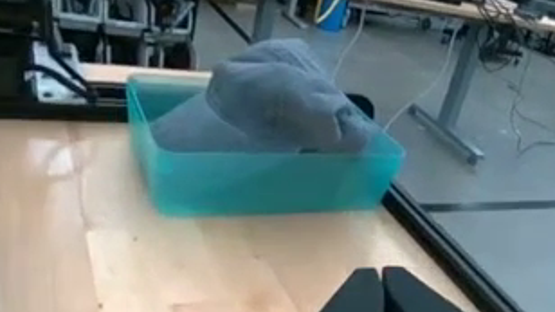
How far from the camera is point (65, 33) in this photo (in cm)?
219.8

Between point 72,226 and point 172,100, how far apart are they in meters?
0.213

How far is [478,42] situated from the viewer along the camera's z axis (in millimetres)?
2938

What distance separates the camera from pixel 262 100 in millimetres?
524

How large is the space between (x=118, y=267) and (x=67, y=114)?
0.266m

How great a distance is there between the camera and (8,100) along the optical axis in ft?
2.078

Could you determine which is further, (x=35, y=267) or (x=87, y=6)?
(x=87, y=6)

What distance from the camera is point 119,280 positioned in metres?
0.436

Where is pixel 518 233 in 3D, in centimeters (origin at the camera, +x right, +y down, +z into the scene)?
(104.2, 33.5, 242.4)

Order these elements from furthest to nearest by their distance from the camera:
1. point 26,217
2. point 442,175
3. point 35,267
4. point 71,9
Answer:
point 442,175, point 71,9, point 26,217, point 35,267

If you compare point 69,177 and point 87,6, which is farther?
point 87,6

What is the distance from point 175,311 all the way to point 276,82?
218 mm

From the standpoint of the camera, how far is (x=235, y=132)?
535 millimetres

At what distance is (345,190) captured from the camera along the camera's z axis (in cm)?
57.5

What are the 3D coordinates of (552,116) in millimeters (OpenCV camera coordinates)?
(1964, -282, 4026)

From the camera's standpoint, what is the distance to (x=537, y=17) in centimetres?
284.6

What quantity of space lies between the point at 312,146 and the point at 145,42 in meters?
1.870

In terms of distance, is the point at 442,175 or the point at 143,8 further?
the point at 442,175

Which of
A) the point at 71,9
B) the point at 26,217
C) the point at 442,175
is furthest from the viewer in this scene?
the point at 442,175

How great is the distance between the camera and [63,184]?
541mm

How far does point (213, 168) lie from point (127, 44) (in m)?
1.883

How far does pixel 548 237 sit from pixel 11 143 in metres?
2.379

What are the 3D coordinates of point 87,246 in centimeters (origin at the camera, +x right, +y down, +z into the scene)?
(-14.9, 7.2, 46.7)
